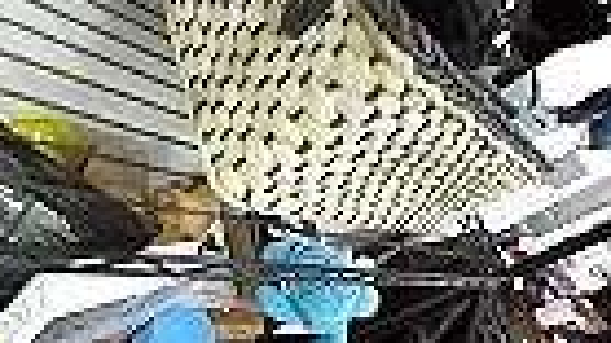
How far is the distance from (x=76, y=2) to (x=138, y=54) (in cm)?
8.6

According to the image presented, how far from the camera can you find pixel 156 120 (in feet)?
2.04

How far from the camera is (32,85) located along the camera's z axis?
0.52 metres

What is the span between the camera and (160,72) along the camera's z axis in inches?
22.00

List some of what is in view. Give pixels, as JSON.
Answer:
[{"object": "wire tier", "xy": [68, 68]}, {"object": "blue plush", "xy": [314, 296]}, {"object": "woven basket", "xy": [331, 120]}]

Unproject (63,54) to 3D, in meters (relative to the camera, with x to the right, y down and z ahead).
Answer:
(-0.296, -0.142, 0.493)

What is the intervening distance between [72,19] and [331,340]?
560 mm

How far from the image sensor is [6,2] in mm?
432

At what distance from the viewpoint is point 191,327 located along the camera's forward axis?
575mm

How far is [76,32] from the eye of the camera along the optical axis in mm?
484

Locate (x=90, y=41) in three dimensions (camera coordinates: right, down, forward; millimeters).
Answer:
(-261, -157, 491)

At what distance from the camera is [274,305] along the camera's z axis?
59.7cm

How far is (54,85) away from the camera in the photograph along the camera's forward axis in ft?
1.72

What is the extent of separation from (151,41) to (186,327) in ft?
1.34
